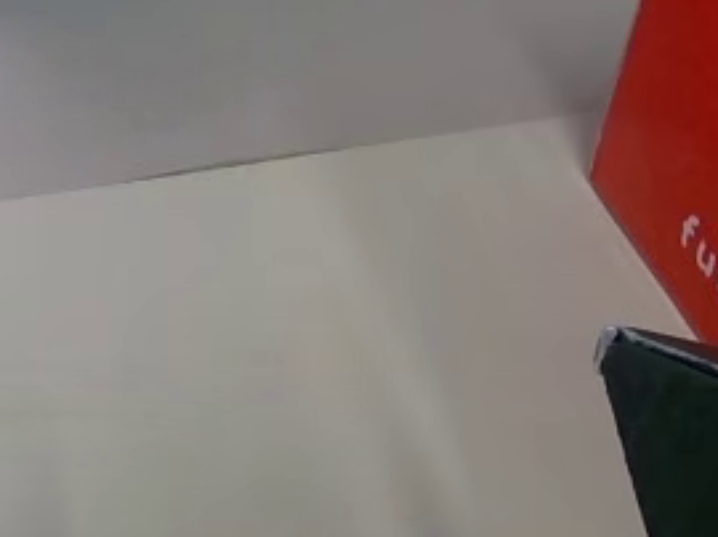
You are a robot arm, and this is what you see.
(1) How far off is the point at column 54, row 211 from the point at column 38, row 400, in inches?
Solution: About 2.8 in apart.
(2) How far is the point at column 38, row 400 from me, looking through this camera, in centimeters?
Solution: The point at column 38, row 400 sits about 22.3 cm away.
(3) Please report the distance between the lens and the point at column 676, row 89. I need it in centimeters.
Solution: About 26.6 cm.
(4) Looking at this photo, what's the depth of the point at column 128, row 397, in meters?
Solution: The point at column 128, row 397 sits about 0.227 m away.
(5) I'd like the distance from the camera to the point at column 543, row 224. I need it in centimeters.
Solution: Depth: 28.9 cm.
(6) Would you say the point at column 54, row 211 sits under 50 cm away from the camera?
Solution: Yes.
